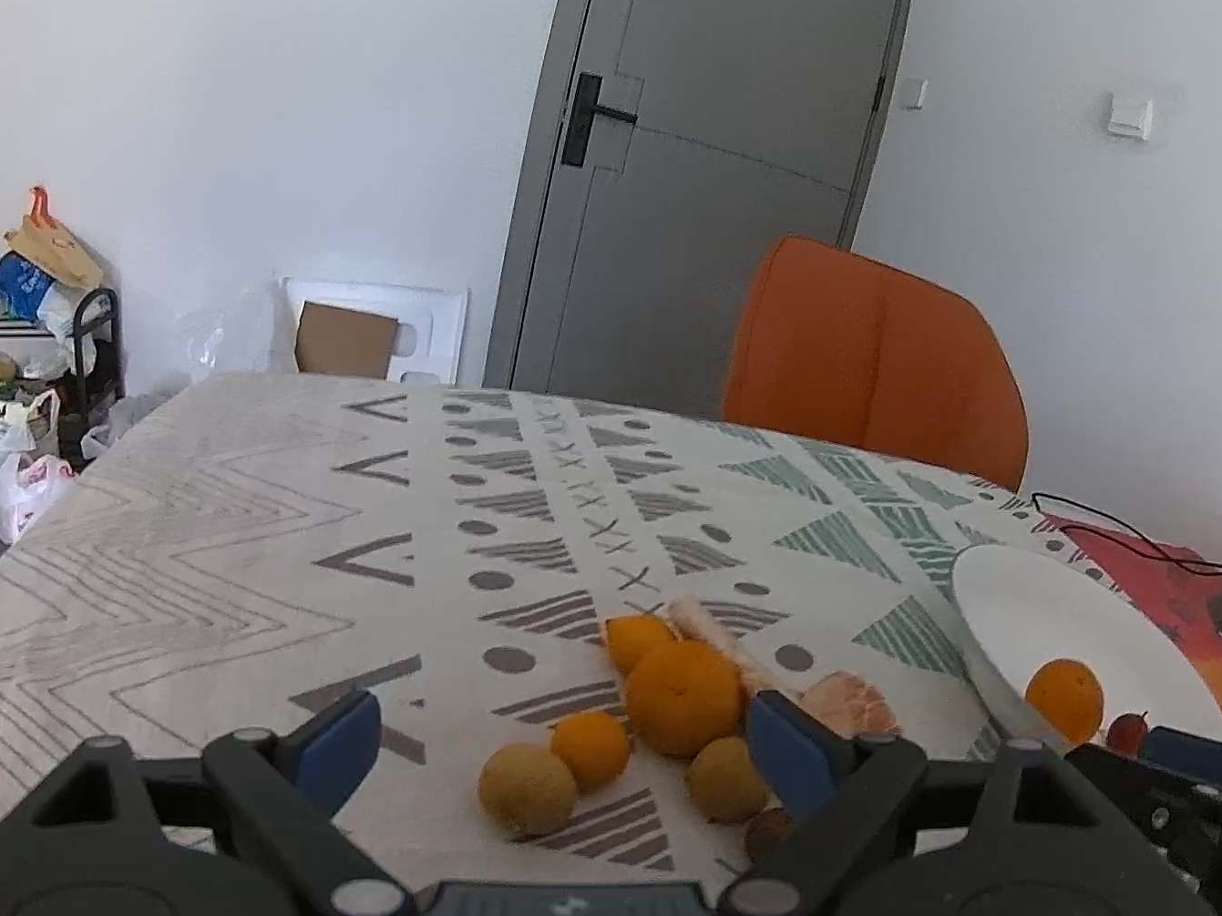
narrower than 0.5in, the yellow-green fruit at (527,788)? Answer yes or no. Answer: No
What's farther from the viewpoint: the yellow-green fruit at (527,788) or the white plate at (1028,612)? Answer: white plate
